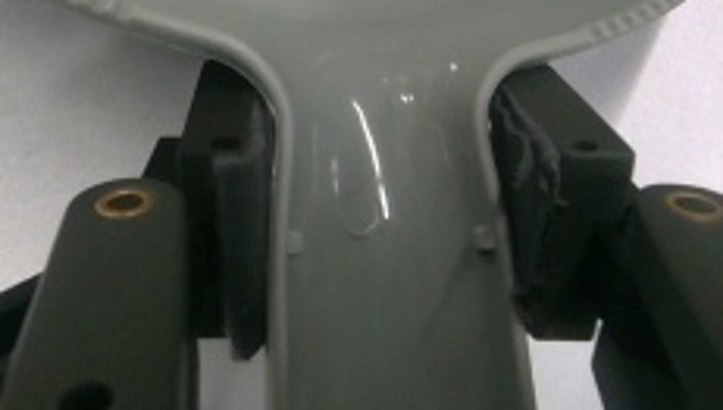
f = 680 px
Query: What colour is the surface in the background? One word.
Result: White
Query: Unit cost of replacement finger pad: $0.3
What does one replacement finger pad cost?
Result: One replacement finger pad costs $0.3.
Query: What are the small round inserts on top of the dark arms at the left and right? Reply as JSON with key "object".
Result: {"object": "brass-coloured ring inserts"}
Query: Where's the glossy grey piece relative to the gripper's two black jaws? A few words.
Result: between the two jaws
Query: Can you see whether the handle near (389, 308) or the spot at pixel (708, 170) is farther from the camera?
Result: The spot at pixel (708, 170).
